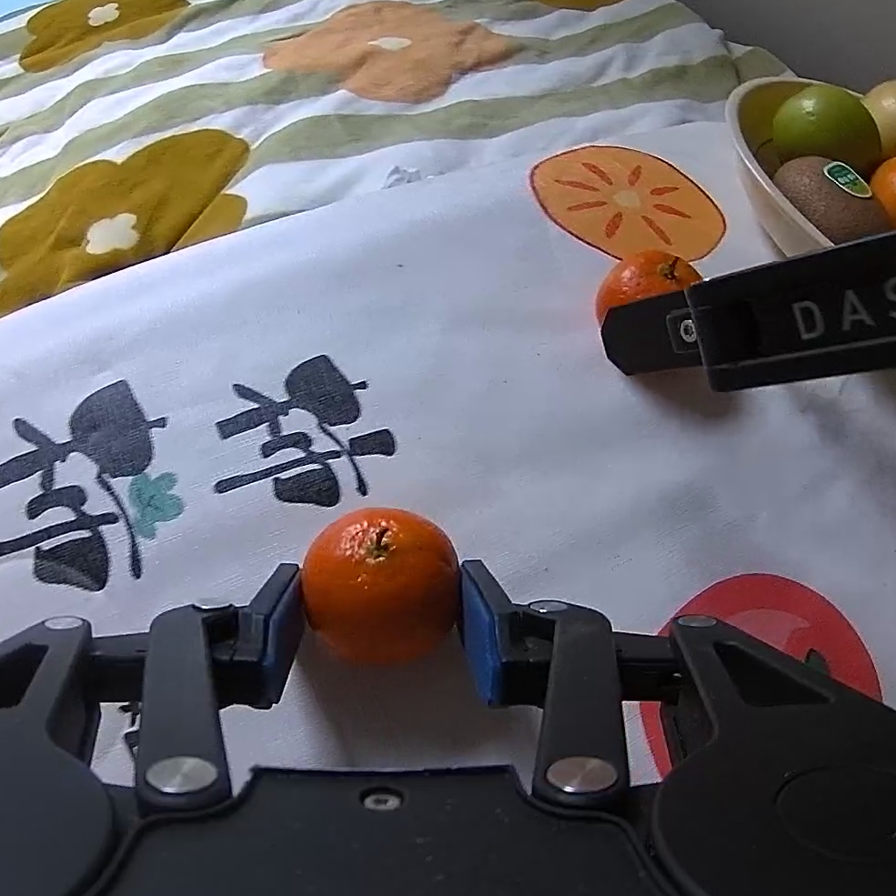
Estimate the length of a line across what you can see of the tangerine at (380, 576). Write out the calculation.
True span ~ 3.3 cm
Edges: (380, 508), (380, 663)
Span in the image = 663 - 508 = 155 px
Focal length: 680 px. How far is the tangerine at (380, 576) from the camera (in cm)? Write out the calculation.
Distance from the camera = focal length * true span / span in the image = 680 * 3.3 / 155 = 14.5 cm
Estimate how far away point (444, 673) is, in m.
0.157
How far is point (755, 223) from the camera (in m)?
0.252
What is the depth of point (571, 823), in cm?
5.5
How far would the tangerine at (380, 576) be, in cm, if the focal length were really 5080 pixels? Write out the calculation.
Distance from the camera = focal length * true span / span in the image = 5080 * 3.3 / 155 = 108.2 cm
